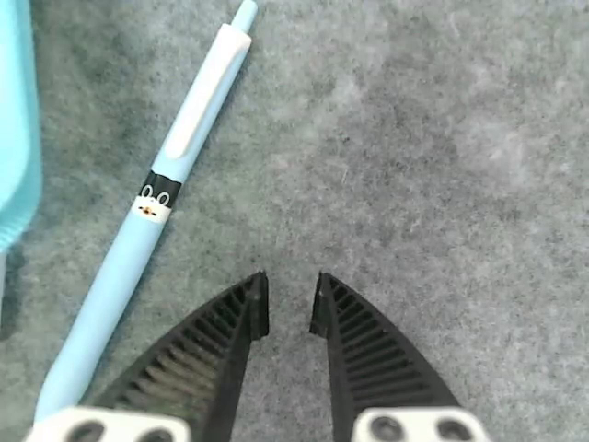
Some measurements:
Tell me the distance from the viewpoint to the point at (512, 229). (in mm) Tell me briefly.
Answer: Somewhere near 149 millimeters.
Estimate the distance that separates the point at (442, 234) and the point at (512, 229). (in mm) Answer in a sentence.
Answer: They're about 27 millimeters apart.
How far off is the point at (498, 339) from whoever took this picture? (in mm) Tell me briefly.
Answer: Depth: 146 millimeters.
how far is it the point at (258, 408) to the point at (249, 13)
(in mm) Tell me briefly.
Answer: approx 128 millimeters
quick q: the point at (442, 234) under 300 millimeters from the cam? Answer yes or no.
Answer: yes
